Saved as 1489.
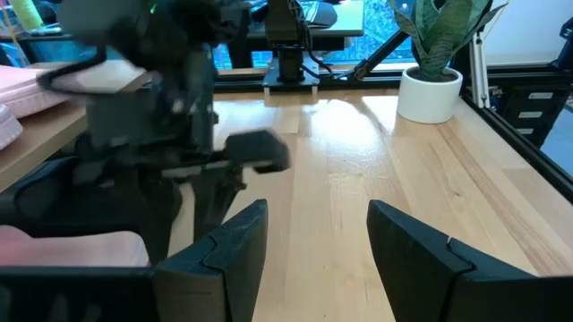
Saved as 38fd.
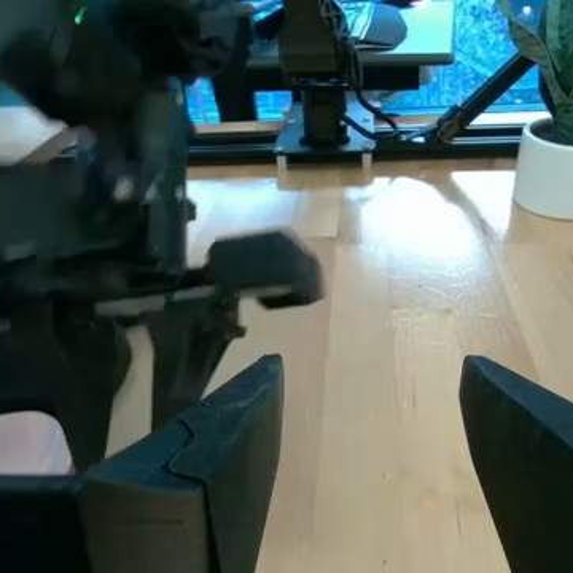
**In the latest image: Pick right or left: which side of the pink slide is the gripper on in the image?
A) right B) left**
A)

